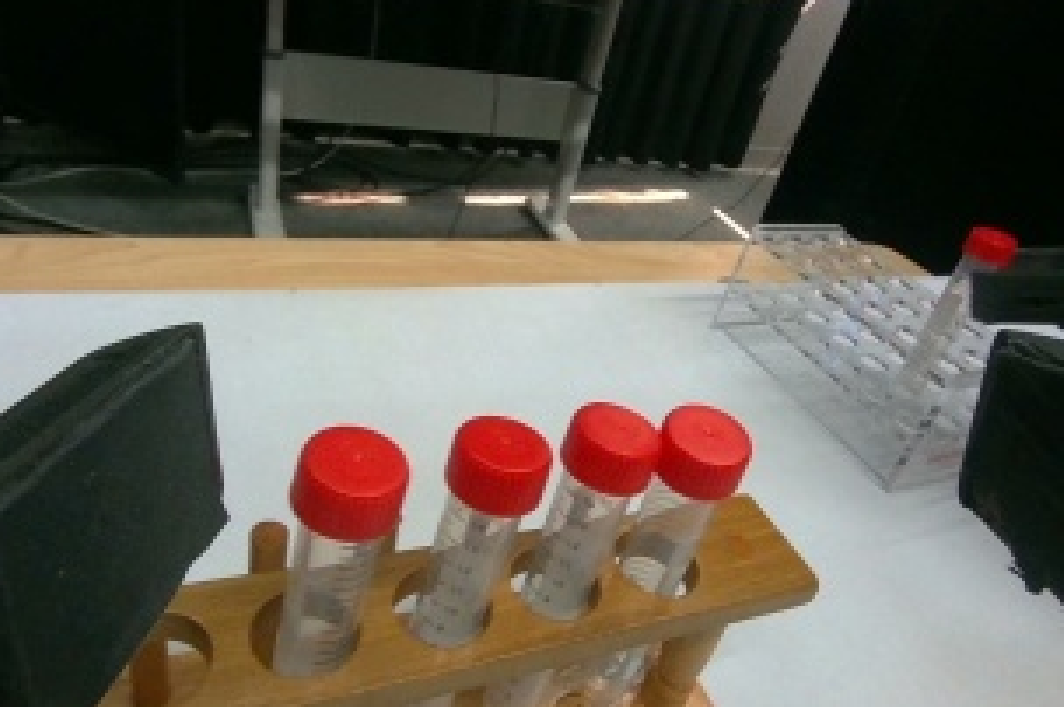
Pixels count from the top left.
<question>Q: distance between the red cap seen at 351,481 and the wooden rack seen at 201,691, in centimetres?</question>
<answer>I get 5.4cm.</answer>
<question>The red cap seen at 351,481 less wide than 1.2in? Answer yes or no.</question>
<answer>yes</answer>
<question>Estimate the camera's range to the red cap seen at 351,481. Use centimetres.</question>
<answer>The depth is 13.8cm.</answer>
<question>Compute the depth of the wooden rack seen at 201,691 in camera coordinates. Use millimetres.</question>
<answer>146mm from the camera.</answer>
